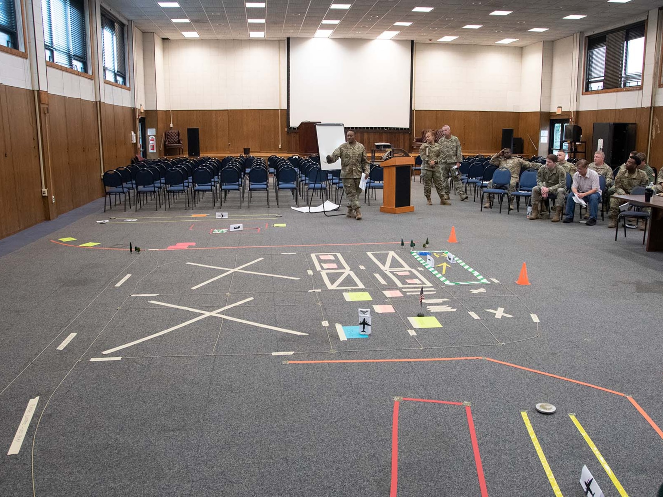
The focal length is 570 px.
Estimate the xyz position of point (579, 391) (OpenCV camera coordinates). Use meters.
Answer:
(1.68, 0.97, 3.82)

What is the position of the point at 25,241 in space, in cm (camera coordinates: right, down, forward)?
(-496, -11, 924)

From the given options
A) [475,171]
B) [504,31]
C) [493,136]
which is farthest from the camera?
[493,136]

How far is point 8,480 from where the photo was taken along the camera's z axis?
2889 millimetres

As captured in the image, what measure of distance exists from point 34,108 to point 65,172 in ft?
6.54

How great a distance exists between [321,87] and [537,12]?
913cm

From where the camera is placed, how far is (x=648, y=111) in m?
17.3

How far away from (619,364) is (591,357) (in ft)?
0.65

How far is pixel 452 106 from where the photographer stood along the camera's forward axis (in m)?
25.3

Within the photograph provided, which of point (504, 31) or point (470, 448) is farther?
point (504, 31)

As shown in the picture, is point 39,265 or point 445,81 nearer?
point 39,265

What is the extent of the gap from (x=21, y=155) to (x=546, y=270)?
927 cm

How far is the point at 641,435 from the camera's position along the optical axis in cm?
327

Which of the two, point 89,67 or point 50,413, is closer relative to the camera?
point 50,413

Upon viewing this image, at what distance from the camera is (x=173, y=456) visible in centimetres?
309

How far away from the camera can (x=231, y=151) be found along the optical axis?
2475cm

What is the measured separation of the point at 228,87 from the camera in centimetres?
2415

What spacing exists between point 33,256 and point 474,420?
273 inches

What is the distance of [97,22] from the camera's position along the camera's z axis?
51.4ft

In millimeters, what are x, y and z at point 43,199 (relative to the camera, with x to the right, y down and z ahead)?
(-5782, -991, 11474)

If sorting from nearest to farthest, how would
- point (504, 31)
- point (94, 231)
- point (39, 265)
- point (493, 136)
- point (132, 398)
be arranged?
point (132, 398), point (39, 265), point (94, 231), point (504, 31), point (493, 136)

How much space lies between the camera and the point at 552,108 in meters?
23.4

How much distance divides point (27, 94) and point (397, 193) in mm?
7434
